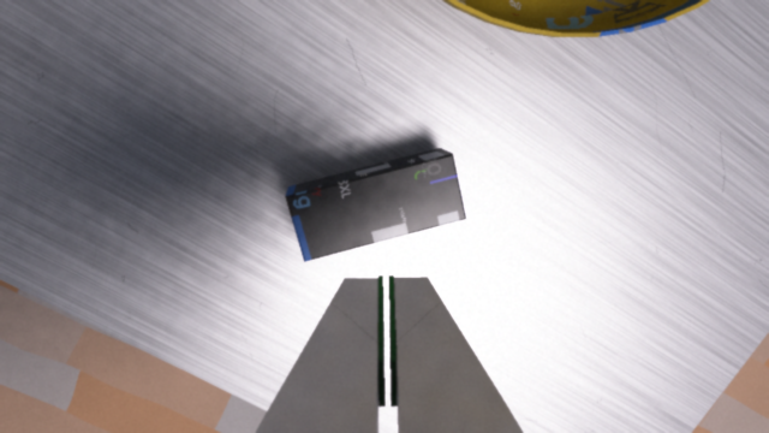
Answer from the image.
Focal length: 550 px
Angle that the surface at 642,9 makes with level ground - 60 degrees
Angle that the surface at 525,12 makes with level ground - 50 degrees
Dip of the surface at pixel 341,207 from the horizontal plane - 0 degrees
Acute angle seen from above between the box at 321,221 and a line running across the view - 14 degrees
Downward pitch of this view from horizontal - 76 degrees
